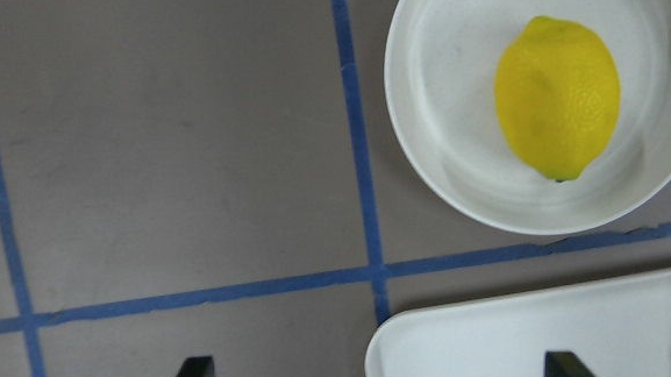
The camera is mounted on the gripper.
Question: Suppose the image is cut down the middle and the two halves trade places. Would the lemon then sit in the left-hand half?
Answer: Yes.

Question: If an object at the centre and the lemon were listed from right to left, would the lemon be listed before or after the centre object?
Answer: Before.

